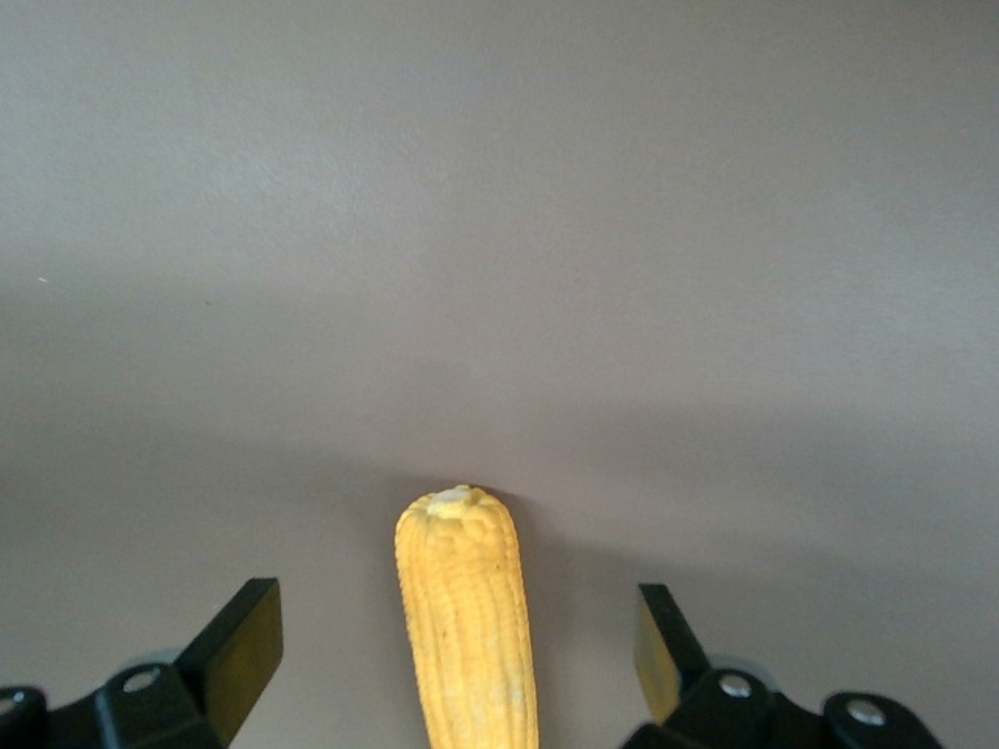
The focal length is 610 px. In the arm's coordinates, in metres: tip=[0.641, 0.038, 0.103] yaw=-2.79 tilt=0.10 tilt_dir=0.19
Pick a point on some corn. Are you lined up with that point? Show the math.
Corn: at (456, 537)
Going straight down, the gripper lands at: (494, 506)
Gap right in the image ≈ -0.014 m
Gap up in the image ≈ -0.010 m
Image right, in the arm's axes = (cos(yaw), sin(yaw)) = (cos(-2.79), sin(-2.79)) = (-0.939, -0.344)
Image up, in the arm's axes = (-sin(yaw), cos(yaw)) = (0.344, -0.939)
Move = gap right * image right + gap up * image up = -0.014 * (-0.939, -0.344) + (-0.010) * (0.344, -0.939) = (0.010, 0.014) m
New position = tip + move = (0.641, 0.038) + (0.010, 0.014) = (0.651, 0.052) m
Length of the move = sqrt(0.010^2 + 0.014^2) = 0.017 m
Lined up (within 0.02 m)? 0.017 < 0.02, so yes
